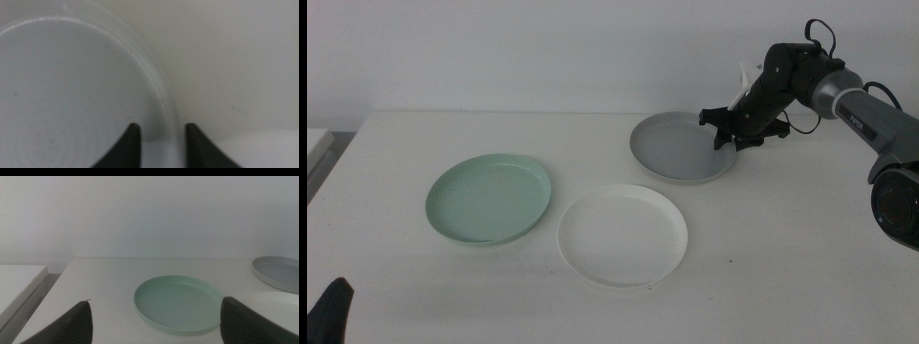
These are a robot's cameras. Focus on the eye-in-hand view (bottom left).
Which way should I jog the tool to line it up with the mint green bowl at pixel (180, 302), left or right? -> right
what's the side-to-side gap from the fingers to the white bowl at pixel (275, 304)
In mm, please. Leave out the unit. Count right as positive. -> +261
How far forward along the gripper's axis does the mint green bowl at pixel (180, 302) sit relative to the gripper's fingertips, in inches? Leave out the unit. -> 11.1
